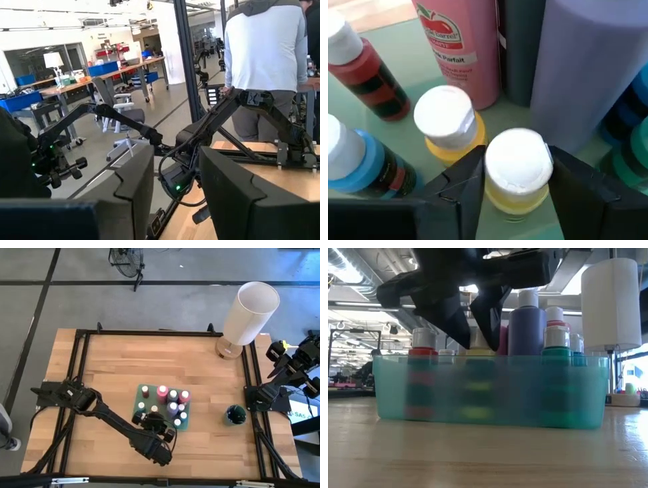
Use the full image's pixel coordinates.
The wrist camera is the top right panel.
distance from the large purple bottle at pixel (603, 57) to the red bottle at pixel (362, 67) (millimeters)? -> 151
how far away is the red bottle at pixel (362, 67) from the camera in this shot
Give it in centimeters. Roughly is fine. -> 16
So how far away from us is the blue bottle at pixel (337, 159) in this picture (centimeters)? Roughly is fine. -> 10
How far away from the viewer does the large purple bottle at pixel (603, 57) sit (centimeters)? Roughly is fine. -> 9
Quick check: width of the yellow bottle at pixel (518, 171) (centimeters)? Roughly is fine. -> 3
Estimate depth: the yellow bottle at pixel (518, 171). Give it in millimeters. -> 88
